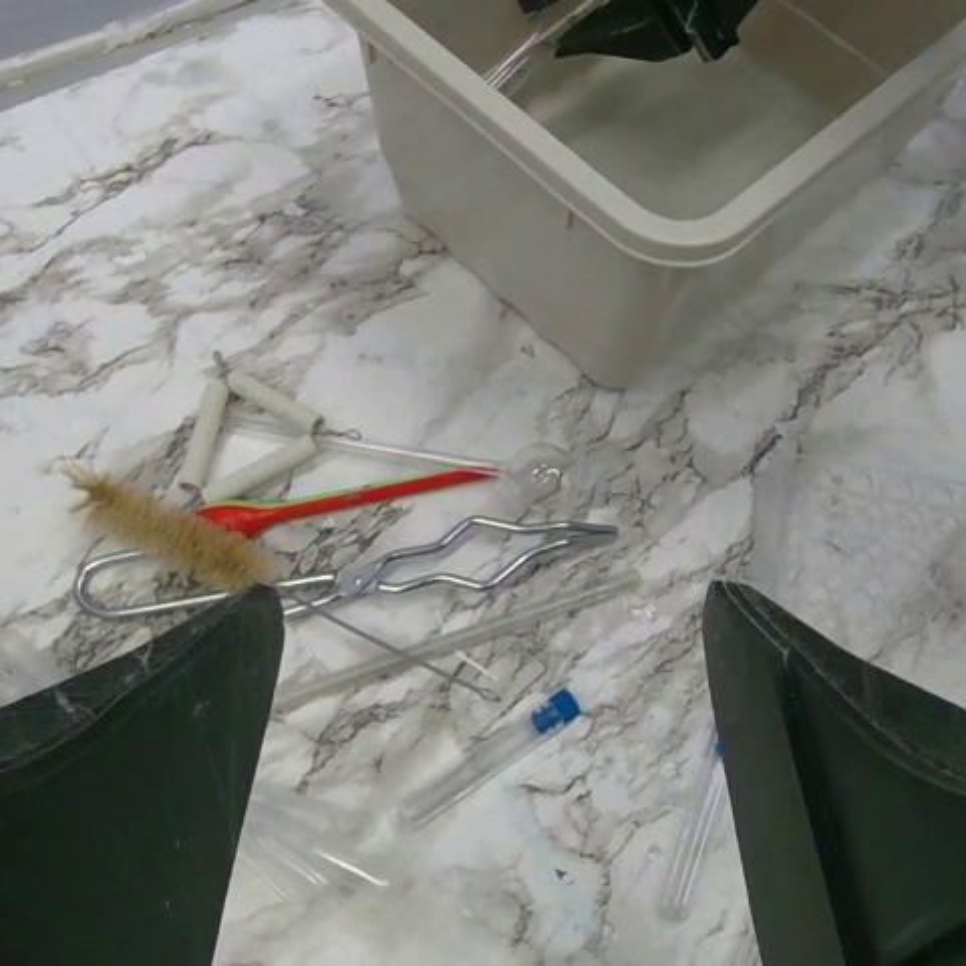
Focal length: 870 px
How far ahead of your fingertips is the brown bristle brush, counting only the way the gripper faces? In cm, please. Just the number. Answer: 14.4
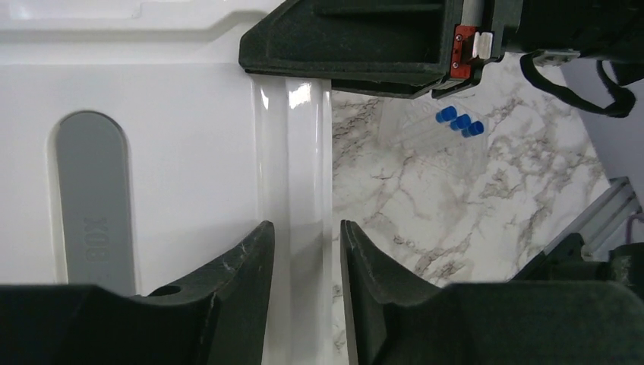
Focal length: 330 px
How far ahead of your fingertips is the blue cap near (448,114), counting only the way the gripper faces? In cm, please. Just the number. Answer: 16.2
